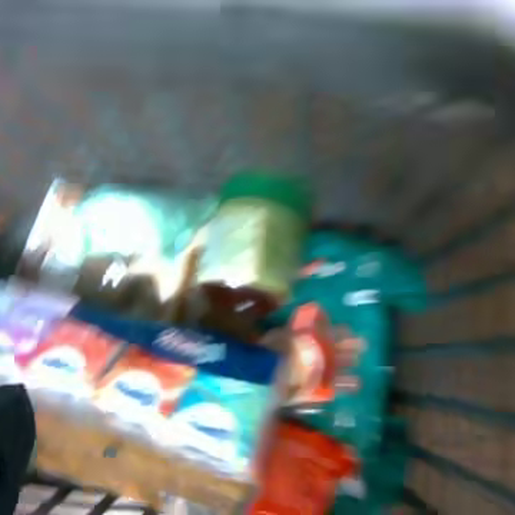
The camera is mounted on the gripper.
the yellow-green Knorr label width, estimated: 63 millimetres
